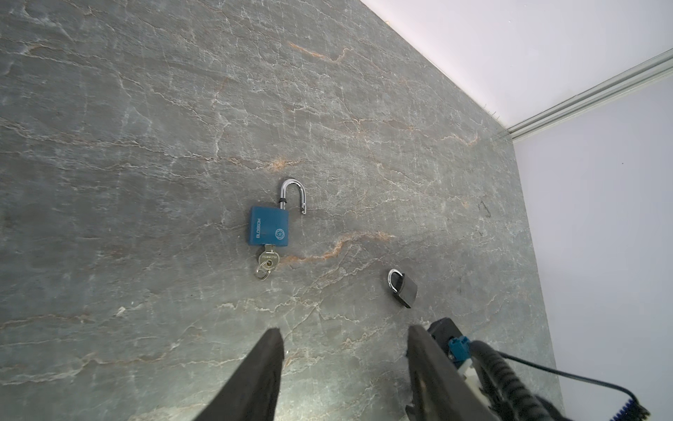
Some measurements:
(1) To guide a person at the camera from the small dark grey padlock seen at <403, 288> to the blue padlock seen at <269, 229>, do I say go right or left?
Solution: Left
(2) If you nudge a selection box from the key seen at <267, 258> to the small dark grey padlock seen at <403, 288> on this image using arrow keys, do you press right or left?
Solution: Right
